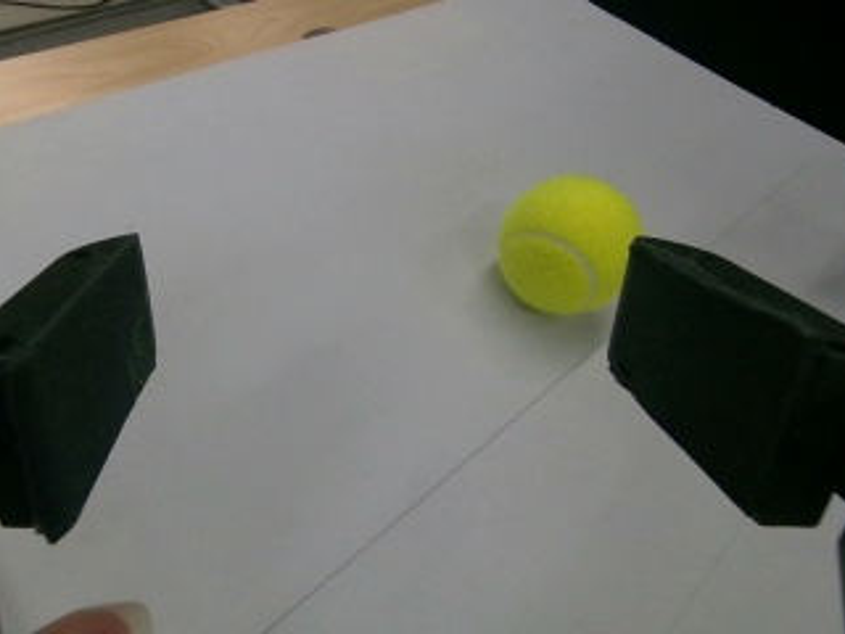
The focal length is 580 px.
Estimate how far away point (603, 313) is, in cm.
29.9
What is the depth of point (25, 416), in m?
0.07
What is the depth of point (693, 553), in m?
0.23
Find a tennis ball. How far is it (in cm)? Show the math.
Location: (574, 220)
Edge pixels: (542, 307), (590, 179)
Apparent span = √((590 - 542)² + (307 - 179)²) = 137 px
True span ≈ 6.2 cm
Distance from the camera = focal length · true span / apparent span = 580 · 6.2 / 137 = 26.2 cm
